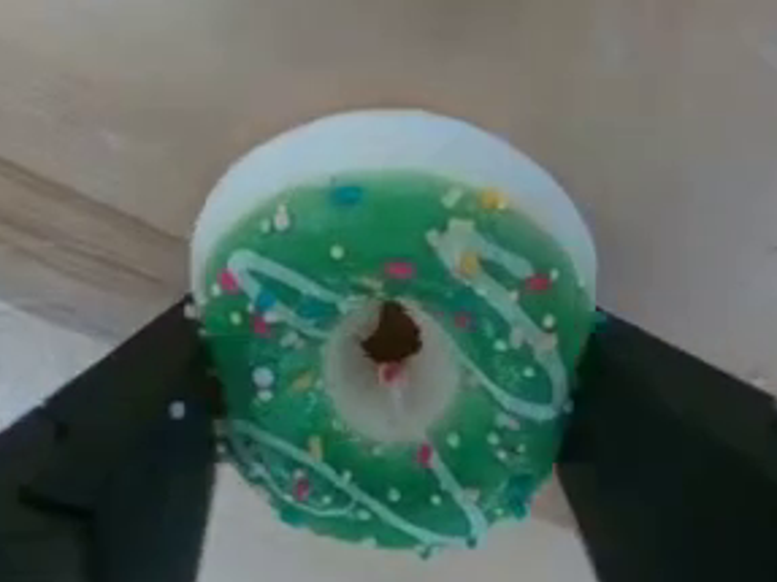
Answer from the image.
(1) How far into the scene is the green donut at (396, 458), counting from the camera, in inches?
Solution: 3.4
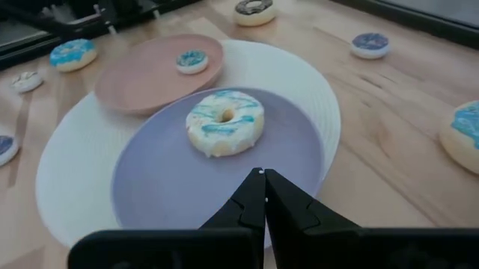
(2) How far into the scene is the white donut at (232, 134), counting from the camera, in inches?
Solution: 9.0
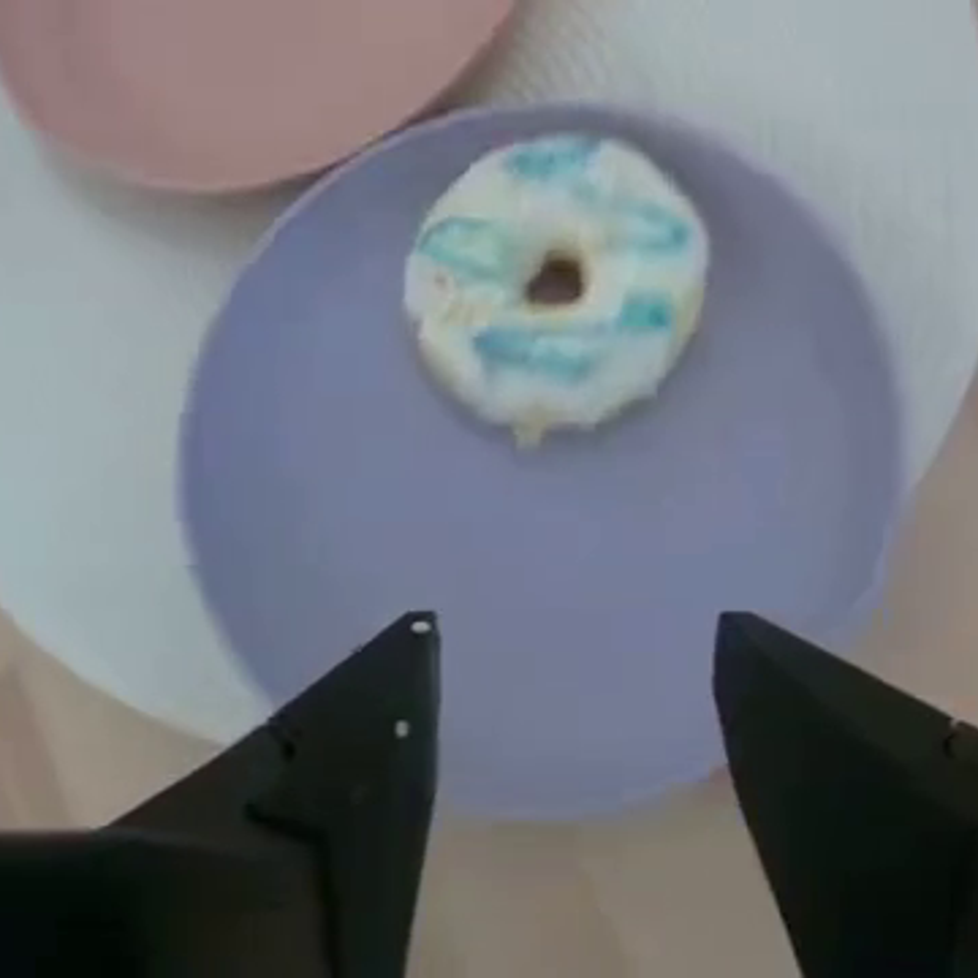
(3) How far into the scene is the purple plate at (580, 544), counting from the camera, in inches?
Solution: 9.8
